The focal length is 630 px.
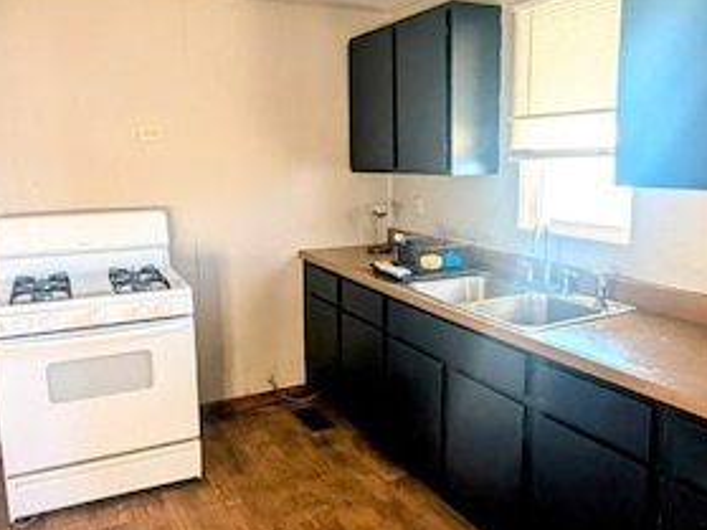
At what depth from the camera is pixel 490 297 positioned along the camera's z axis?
2743mm

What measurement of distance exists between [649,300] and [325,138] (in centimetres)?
206

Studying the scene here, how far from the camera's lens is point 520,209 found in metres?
2.88

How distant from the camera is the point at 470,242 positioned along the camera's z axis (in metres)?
3.21

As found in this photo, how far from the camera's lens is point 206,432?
334cm

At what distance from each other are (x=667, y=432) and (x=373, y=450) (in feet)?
5.77

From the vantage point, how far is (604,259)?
2444mm

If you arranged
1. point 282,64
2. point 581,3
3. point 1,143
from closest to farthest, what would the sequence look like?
point 581,3, point 1,143, point 282,64

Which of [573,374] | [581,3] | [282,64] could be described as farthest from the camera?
[282,64]

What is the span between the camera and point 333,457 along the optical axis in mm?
3041

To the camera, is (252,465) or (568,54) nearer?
(568,54)

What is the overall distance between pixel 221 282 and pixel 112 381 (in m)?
1.01

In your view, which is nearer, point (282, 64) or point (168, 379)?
point (168, 379)

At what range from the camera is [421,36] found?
9.55 ft

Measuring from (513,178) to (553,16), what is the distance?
28.0 inches

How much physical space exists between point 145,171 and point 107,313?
3.21 feet

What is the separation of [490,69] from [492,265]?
2.97ft

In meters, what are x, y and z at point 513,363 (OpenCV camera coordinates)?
(0.52, 0.32, 2.05)

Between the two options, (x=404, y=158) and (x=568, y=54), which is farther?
(x=404, y=158)

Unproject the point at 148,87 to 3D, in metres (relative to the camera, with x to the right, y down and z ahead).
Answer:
(-1.04, -0.90, 3.17)

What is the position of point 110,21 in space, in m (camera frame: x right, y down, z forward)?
(-1.18, -1.18, 3.04)

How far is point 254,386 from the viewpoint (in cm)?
367

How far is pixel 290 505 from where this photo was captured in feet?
8.61
